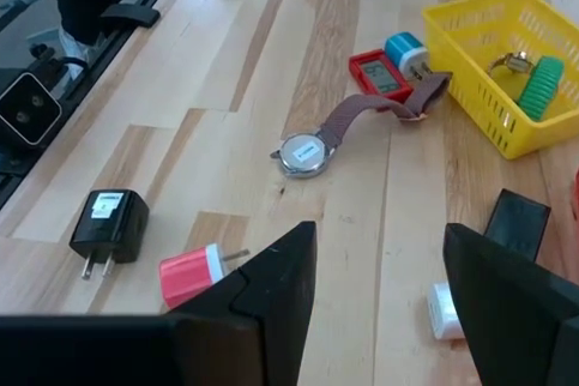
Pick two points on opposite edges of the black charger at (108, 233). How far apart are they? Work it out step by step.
True size ≈ 5.0 cm
Edges: (99, 263), (124, 188)
Size in the image = √((124 − 99)² + (263 − 188)²) = 79 px
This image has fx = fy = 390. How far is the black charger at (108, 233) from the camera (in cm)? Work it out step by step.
Distance = focal length × true size / size in the image = 390 × 5.0 / 79 = 24.7 cm
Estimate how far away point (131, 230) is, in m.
0.25
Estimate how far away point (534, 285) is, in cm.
6.9
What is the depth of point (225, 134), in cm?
32.2
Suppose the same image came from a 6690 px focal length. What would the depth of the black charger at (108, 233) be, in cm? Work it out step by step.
Distance = focal length × true size / size in the image = 6690 × 5.0 / 79 = 423.4 cm
